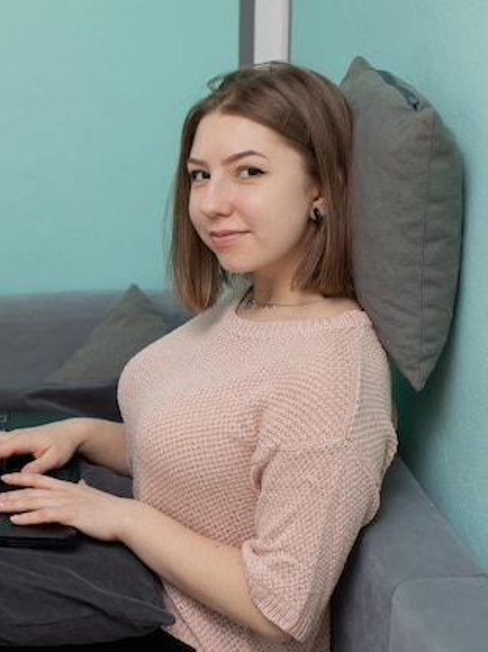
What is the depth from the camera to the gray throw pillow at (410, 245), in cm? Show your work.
Edge pixels: (393, 74), (414, 390)
Actual size parallel to the image plane ~ 33.0 cm
Size in pixels = sqrt((414 - 393)**2 + (390 - 74)**2) = 317 px
Focal length ~ 1180 px
Distance from the camera = focal length * actual size / size in pixels = 1180 * 33.0 / 317 = 122.8 cm
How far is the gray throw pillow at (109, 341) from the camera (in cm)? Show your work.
Edge pixels: (138, 287), (49, 384)
Actual size parallel to the image plane ~ 21.9 cm
Size in pixels = sqrt((138 - 49)**2 + (384 - 287)**2) = 132 px
Distance from the camera = focal length * actual size / size in pixels = 1180 * 21.9 / 132 = 195.8 cm
